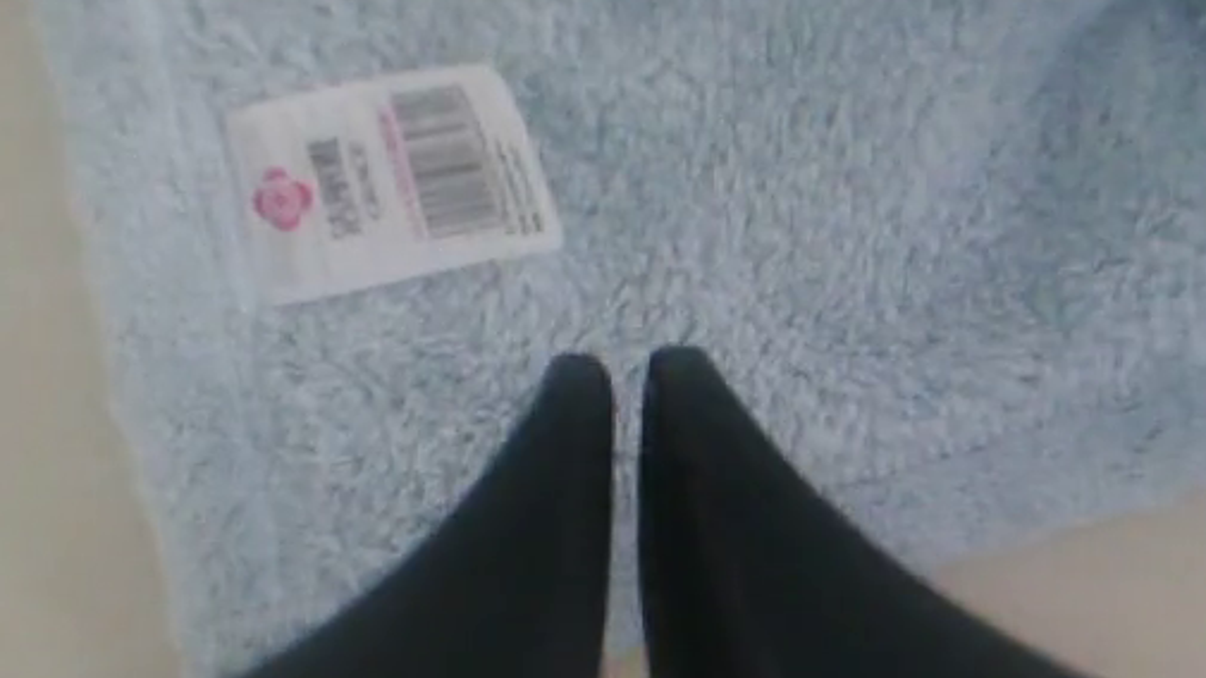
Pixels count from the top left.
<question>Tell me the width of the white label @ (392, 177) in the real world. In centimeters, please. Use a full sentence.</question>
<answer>To fit around the white label @ (392, 177), the fingers should spread 3.1 centimeters.</answer>
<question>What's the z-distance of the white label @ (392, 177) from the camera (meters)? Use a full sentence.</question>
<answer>Along the camera's viewing axis, the white label @ (392, 177) is 0.180 meters out.</answer>
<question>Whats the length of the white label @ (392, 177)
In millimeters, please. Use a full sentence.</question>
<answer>The overall length of the white label @ (392, 177) works out to 45 millimeters.</answer>
